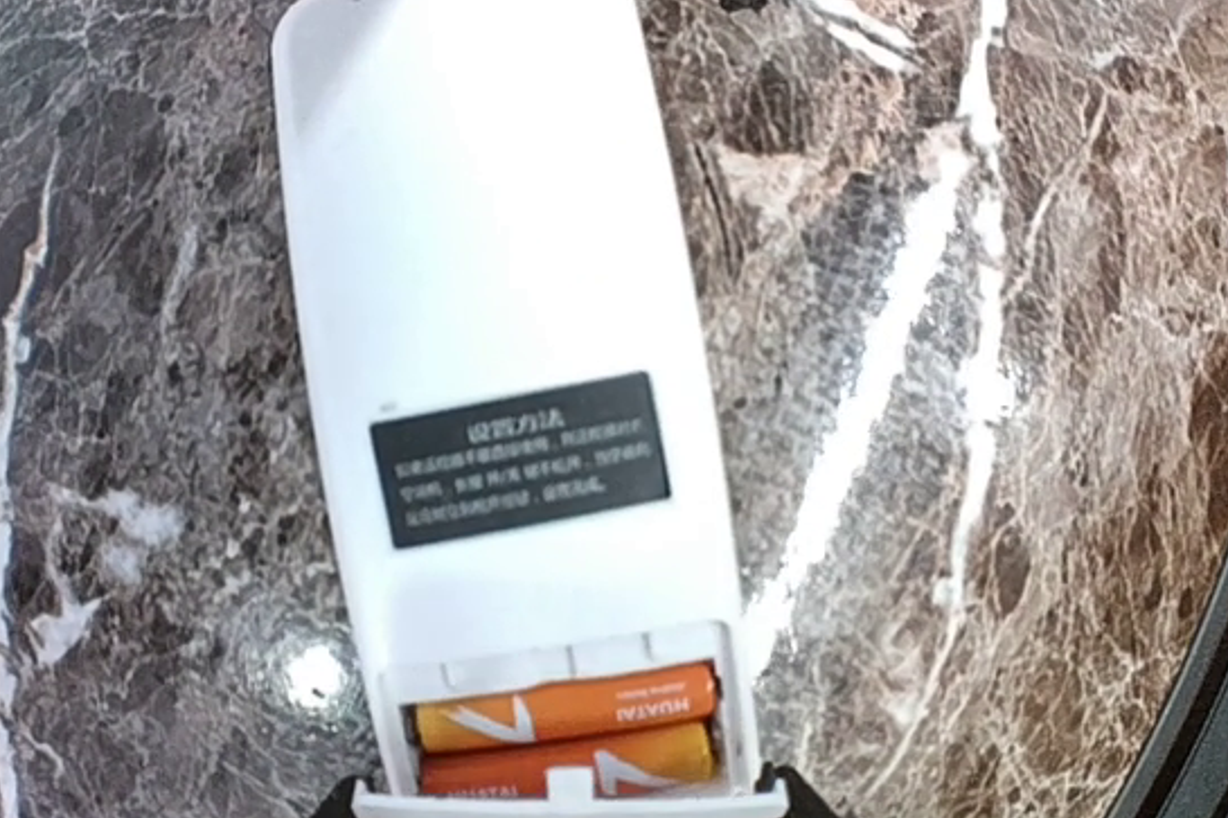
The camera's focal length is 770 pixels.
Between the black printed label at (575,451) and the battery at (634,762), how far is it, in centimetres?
I'd say 4.4 cm.
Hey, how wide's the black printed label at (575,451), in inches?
0.6 in wide.
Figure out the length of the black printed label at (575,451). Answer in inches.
I'd say 1.4 in.
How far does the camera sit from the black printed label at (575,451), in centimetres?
About 9.8 cm from the camera.
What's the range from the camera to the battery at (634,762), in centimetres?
Close to 9.9 cm.
